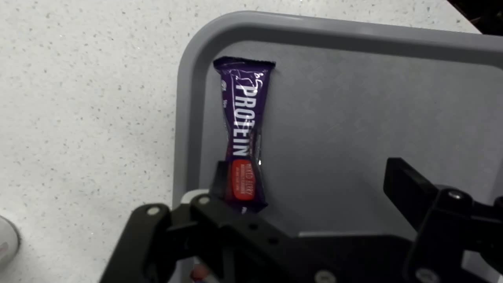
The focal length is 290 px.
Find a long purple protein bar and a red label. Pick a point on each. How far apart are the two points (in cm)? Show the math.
Long purple protein bar: pixel (245, 73), depth: about 22.5 cm
Red label: pixel (243, 176), depth: about 23.4 cm
Difference across the image: about 8.2 cm
Depth difference = 23.4 - 22.5 = 0.9 cm
Total distance = sqrt(difference across the image^2 + depth difference^2) = sqrt(8.2^2 + 0.9^2) = 8.2 cm
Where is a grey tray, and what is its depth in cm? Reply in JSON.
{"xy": [385, 90], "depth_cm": 24.2}
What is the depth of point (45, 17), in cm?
24.1
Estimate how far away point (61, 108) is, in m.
0.259
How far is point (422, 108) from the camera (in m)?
0.245
